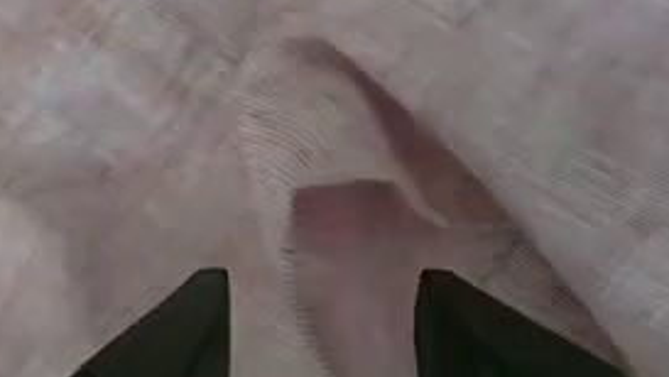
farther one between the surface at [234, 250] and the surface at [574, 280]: the surface at [234, 250]
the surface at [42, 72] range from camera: 0.184 metres
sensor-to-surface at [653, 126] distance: 0.142 metres
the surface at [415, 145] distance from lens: 0.140 metres
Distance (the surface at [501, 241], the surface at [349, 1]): 0.051 metres
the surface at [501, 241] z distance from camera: 0.149 metres
